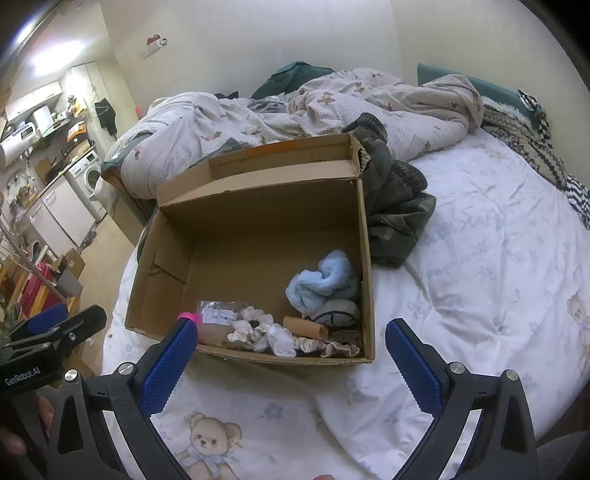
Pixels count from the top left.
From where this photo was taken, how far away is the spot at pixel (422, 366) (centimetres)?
6.7

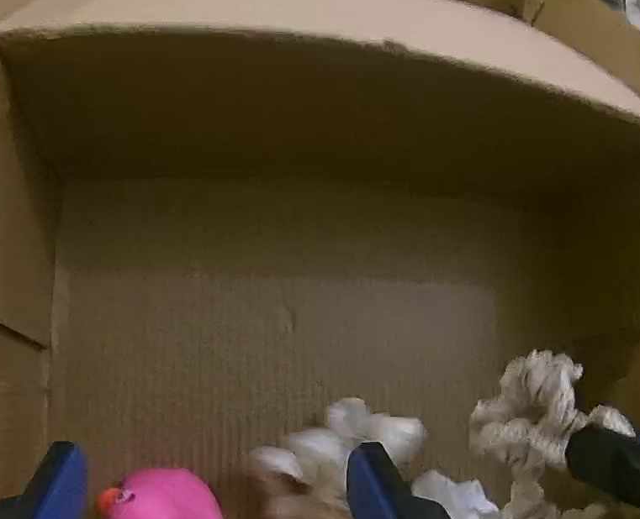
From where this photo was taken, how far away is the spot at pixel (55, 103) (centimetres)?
15.9

